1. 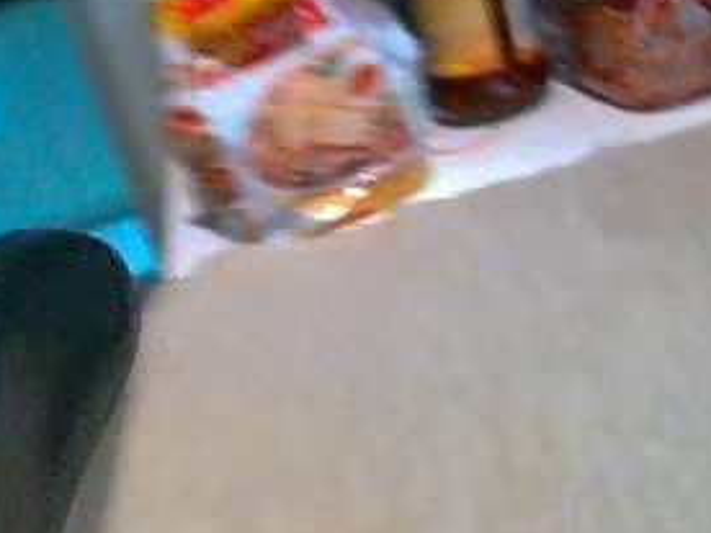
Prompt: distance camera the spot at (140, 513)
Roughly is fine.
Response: The distance between the camera and the spot at (140, 513) comes out to 30 cm.

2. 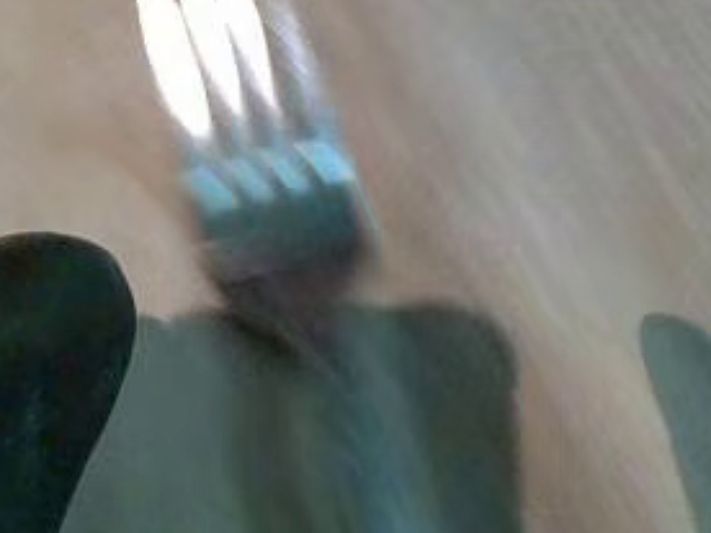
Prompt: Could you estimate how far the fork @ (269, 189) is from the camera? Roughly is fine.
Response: Looking through the camera, the fork @ (269, 189) is about 18 cm away.

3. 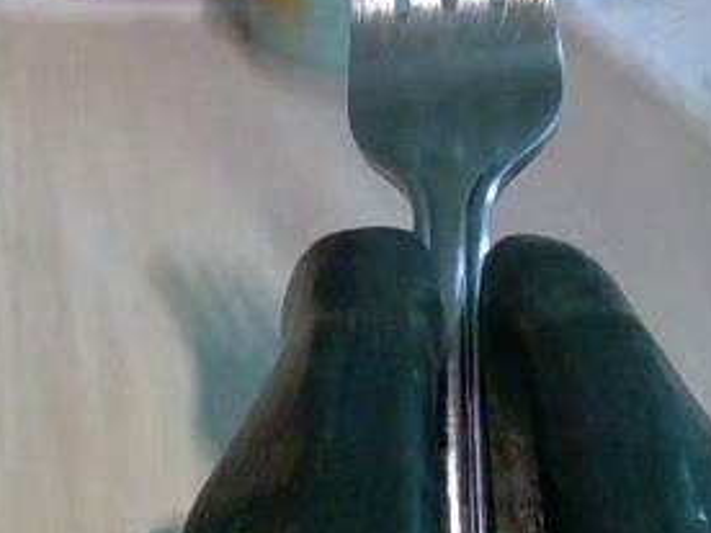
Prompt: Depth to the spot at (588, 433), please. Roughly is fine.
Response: The camera sees the spot at (588, 433) at a depth of 7 cm.

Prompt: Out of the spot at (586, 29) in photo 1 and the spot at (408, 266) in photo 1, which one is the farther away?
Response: Depth comparison of the spot at (586, 29) in photo 1 and the spot at (408, 266) in photo 1: the farther is the spot at (586, 29) in photo 1.

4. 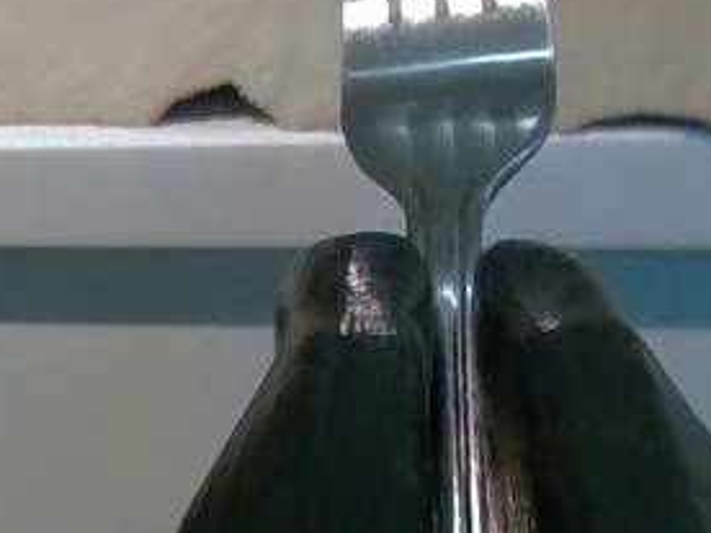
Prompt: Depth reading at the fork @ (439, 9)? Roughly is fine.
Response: The z-distance from the camera to the fork @ (439, 9) is 12 cm.

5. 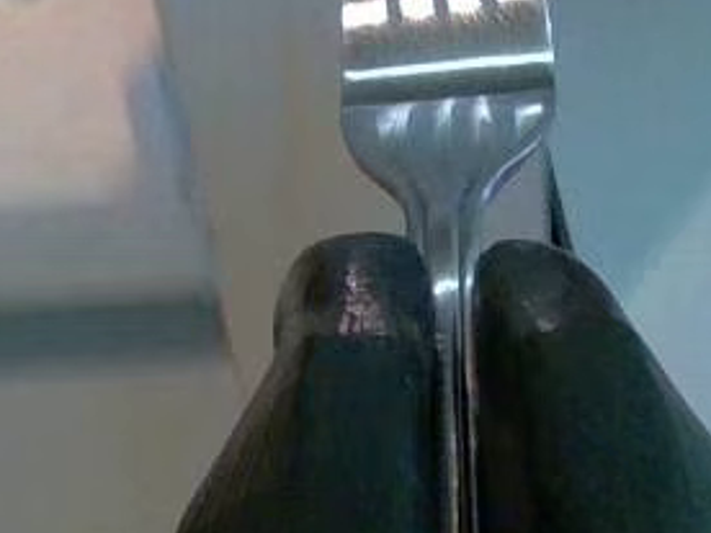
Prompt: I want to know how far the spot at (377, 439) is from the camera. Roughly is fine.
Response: Looking through the camera, the spot at (377, 439) is about 7 cm away.

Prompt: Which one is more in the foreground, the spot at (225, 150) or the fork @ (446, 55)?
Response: The spot at (225, 150) and the fork @ (446, 55) differ in depth, and the closer of them is the fork @ (446, 55).

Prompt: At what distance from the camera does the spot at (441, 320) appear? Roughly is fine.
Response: The image puts the spot at (441, 320) at a depth of 11 cm.

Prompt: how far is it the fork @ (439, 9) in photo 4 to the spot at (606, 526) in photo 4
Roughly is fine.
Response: The spot at (606, 526) in photo 4 lies at a distance from the fork @ (439, 9) in photo 4 of about 8 cm.

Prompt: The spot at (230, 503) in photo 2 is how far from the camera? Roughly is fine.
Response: Relative to the camera, the spot at (230, 503) in photo 2 sits at a depth of 14 cm.

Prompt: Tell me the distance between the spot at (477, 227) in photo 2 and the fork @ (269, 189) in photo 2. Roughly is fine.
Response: The straight-line distance between the spot at (477, 227) in photo 2 and the fork @ (269, 189) in photo 2 is 4 cm.

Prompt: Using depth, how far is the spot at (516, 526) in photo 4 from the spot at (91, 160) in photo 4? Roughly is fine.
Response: Between the spot at (516, 526) in photo 4 and the spot at (91, 160) in photo 4, the distance is 24 cm.

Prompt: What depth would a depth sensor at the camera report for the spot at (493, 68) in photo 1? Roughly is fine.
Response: The range from the camera to the spot at (493, 68) in photo 1 is 50 cm.

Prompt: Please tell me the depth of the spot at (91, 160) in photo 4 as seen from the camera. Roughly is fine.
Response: The distance between the camera and the spot at (91, 160) in photo 4 comes out to 29 cm.

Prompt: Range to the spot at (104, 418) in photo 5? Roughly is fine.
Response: In camera coordinates, the spot at (104, 418) in photo 5 has a depth of 34 cm.

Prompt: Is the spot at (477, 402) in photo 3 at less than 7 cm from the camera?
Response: nope

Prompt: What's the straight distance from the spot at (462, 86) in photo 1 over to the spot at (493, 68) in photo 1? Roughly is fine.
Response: Between the spot at (462, 86) in photo 1 and the spot at (493, 68) in photo 1, the distance is 2 cm.

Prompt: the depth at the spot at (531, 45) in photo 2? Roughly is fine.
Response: From the lens, the spot at (531, 45) in photo 2 is about 20 cm away.

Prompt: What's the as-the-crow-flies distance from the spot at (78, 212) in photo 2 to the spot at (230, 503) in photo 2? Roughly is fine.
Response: From the spot at (78, 212) in photo 2 to the spot at (230, 503) in photo 2 it is 6 cm.

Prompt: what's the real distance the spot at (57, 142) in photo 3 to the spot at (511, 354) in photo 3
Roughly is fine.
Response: The spot at (57, 142) in photo 3 and the spot at (511, 354) in photo 3 sit about 23 cm from each other.

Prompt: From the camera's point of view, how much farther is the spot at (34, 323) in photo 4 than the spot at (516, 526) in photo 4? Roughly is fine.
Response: Relative to the camera, the spot at (34, 323) in photo 4 is deeper than the spot at (516, 526) in photo 4 by 27 cm.

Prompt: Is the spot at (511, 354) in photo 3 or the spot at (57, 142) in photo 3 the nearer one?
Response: Of the two, the spot at (511, 354) in photo 3 and the spot at (57, 142) in photo 3, the one nearest the camera is the spot at (511, 354) in photo 3.

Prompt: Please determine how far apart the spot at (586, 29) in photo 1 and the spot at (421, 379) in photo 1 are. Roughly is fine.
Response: The Euclidean distance from the spot at (586, 29) in photo 1 to the spot at (421, 379) in photo 1 measures 23 cm.

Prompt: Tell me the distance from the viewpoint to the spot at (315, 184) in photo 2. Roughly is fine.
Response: The image puts the spot at (315, 184) in photo 2 at a depth of 18 cm.

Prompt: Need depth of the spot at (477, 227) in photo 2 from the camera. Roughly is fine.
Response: The range from the camera to the spot at (477, 227) in photo 2 is 17 cm.

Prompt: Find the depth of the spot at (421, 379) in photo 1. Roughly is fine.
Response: Looking through the camera, the spot at (421, 379) in photo 1 is about 32 cm away.

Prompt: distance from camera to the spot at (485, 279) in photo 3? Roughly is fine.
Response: The distance between the lens and the spot at (485, 279) in photo 3 is 9 cm.

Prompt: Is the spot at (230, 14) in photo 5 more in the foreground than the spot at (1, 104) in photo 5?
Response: yep

